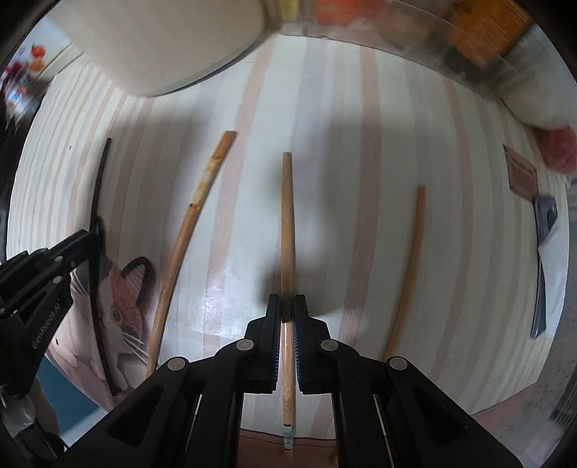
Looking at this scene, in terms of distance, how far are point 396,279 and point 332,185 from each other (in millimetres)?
57

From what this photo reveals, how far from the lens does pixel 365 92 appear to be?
0.330ft

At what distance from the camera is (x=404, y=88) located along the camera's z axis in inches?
3.89

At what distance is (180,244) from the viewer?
10.8 cm

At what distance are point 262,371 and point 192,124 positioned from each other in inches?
5.05

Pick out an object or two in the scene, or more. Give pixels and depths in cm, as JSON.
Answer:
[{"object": "plain chopstick", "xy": [409, 266], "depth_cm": 10.2}, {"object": "cat-print mat", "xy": [123, 302], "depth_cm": 11.1}, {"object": "light wooden chopstick", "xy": [287, 216], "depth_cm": 10.5}, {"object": "stained chopstick", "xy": [188, 230], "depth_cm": 10.7}, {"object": "desk", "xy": [361, 180], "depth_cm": 10.2}]

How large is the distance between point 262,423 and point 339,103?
0.649 ft

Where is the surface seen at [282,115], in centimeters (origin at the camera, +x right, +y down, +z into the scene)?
(-0.3, -6.8, 10.4)

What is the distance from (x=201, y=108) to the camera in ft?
0.35

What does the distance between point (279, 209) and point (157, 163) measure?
7.9 cm

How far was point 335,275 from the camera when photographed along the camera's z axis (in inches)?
4.09

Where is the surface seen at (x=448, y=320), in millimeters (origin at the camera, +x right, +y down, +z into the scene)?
(95, 45, 100)

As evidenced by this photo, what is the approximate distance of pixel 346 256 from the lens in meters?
0.10

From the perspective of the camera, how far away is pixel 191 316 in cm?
10.9

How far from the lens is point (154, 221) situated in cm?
10.9
